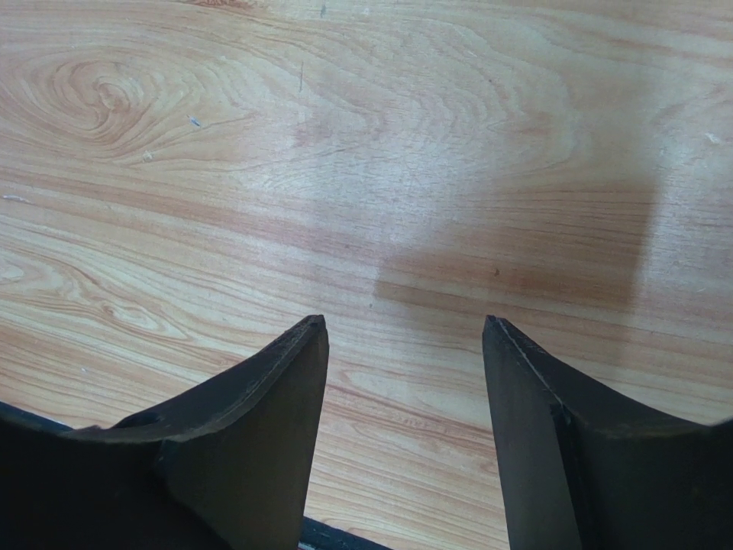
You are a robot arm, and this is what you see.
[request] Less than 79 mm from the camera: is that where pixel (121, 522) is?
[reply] yes
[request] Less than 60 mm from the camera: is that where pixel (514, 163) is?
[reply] no
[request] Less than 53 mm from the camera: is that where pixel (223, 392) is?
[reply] no
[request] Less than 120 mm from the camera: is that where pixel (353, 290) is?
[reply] no
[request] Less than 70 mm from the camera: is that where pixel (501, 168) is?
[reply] no
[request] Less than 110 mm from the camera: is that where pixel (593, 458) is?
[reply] yes
